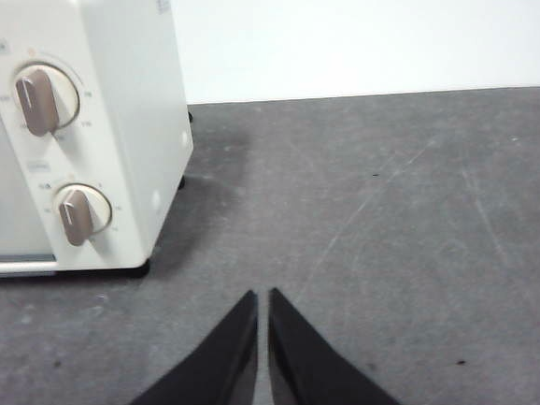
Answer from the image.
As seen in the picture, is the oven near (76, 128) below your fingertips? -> No.
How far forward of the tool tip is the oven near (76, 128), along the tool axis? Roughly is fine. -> Around 0.14 m to go.
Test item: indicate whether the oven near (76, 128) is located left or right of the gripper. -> Left.
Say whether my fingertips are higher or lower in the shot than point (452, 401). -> In the shot, the fingertips appear higher than point (452, 401).
